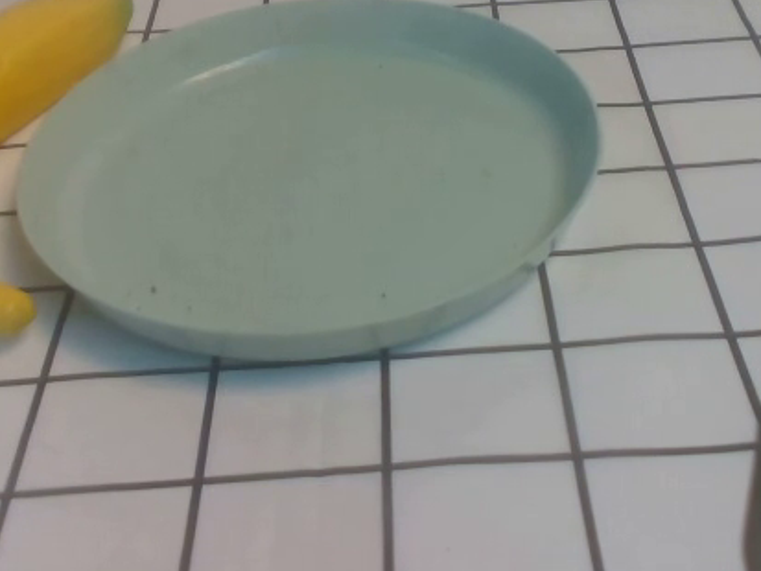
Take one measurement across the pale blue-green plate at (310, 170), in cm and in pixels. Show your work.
Physical span: about 18.1 cm
Edges: (18, 209), (598, 151)
Span in the image = sqrt((598 - 18)^2 + (209 - 151)^2) = 583 px
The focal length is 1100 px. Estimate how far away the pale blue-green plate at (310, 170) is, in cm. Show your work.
Distance = focal length * physical span / span in the image = 1100 * 18.1 / 583 = 34.2 cm
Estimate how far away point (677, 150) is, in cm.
38.2
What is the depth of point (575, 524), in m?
0.268
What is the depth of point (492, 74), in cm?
40.7
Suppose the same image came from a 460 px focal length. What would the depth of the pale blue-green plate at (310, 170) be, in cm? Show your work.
Distance = focal length * physical span / span in the image = 460 * 18.1 / 583 = 14.3 cm
